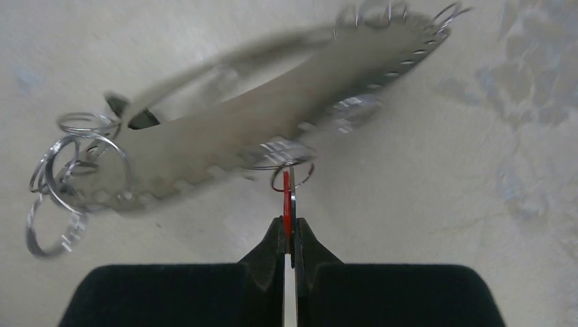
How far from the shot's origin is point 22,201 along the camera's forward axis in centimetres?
20.0

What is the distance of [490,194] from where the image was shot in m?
0.203

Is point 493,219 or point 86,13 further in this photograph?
point 493,219

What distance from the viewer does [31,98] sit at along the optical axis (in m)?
0.190

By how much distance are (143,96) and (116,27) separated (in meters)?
0.045

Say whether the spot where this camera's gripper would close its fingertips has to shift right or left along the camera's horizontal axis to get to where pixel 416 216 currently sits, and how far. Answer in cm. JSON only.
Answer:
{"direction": "right", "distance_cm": 8.6}

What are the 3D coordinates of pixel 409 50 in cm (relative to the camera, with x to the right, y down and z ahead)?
(7.1, -7.3, 18.2)

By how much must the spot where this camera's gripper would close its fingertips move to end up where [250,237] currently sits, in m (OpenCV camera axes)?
(-0.028, 0.022, 0.056)

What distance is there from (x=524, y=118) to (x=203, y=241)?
23.3 cm

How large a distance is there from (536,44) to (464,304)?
0.231 m

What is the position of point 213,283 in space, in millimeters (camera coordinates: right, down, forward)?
(-9, 13, 33)

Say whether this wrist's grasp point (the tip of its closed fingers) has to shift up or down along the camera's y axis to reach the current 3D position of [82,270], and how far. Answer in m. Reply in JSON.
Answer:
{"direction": "down", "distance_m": 0.047}

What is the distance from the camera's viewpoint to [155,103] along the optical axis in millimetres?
191

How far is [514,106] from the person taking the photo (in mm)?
195

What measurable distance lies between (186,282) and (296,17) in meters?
0.187

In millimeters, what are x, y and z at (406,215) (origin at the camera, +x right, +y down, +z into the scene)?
(77, 33, 204)

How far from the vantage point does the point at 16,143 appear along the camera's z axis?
194mm

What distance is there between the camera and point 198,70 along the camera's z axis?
18.9 cm

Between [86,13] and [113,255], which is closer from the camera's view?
[86,13]

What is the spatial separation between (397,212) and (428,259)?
1.67 inches

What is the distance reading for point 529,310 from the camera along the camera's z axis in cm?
21.5

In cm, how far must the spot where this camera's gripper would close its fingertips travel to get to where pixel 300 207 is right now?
5.4

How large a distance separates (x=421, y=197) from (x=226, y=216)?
13.4 cm

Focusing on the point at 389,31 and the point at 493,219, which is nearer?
the point at 389,31

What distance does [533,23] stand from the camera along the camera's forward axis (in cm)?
18.8
